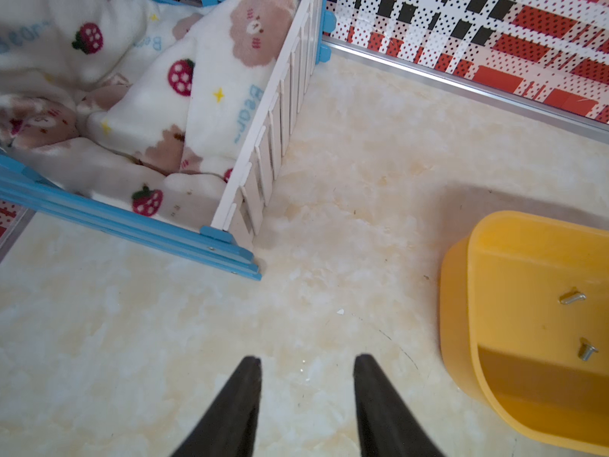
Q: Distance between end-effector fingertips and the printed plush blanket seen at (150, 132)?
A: 0.249 metres
